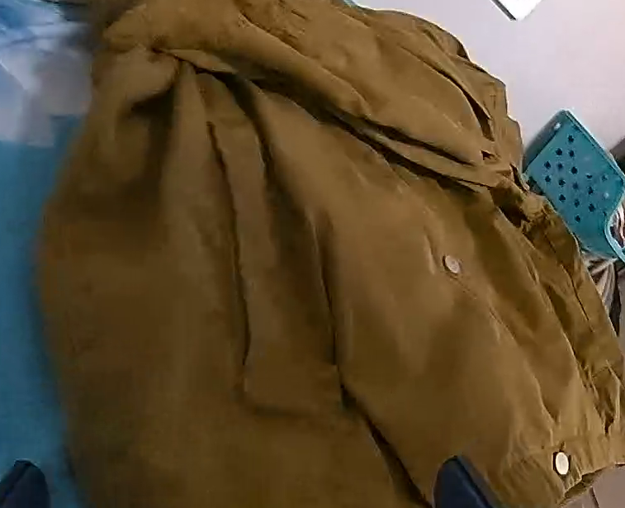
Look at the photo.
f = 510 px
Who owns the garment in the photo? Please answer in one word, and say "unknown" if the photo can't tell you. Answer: Unknown
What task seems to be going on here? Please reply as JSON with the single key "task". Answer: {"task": "handling a garment, possibly to fold or straighten it"}
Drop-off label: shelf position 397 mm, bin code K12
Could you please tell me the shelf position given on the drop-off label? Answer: The shelf position is 397 mm.
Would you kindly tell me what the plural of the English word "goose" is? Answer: It is "geese".
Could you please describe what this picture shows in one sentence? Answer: A crumpled olive-brown garment with light buttons lies spread over a blue surface, with a teal perforated basket off to the right and dark gripper tips at the bottom edge.
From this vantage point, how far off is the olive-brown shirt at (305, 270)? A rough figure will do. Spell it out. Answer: Seven inches
